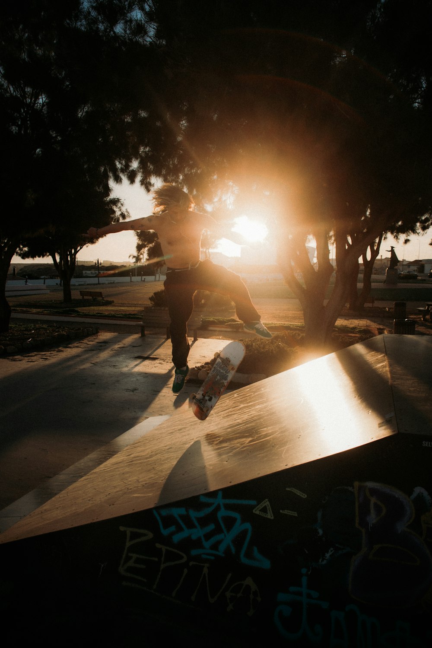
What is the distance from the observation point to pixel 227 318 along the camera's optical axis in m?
17.2

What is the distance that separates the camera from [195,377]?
738 centimetres

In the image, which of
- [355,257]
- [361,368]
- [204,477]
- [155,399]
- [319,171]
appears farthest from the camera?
[355,257]

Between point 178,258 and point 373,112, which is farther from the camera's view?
point 373,112

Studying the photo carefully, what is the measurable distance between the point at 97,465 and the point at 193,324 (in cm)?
1217

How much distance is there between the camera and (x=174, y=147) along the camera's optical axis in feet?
27.0

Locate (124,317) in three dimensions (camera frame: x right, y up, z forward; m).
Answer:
(-3.75, 0.27, 16.42)

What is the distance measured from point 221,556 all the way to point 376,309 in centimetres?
1994

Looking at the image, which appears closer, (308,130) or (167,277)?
(167,277)

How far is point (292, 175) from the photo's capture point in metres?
7.77

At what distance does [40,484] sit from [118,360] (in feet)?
18.8

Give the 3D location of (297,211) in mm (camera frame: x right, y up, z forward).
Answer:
(1652, 2275, 8156)

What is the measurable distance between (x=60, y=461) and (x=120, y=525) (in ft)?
7.85

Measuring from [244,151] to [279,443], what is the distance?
673 cm

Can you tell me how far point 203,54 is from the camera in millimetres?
6414

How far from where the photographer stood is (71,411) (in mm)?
5566

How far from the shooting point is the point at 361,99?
6.36 meters

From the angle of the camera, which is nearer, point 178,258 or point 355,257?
point 178,258

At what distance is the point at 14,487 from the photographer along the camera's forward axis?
3.44 metres

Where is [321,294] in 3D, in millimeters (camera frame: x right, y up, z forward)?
(2557, 719, 9773)

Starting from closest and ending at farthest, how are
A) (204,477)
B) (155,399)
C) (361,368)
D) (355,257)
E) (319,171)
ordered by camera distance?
1. (204,477)
2. (361,368)
3. (155,399)
4. (319,171)
5. (355,257)

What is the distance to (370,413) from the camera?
201cm

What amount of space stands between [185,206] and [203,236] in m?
0.69
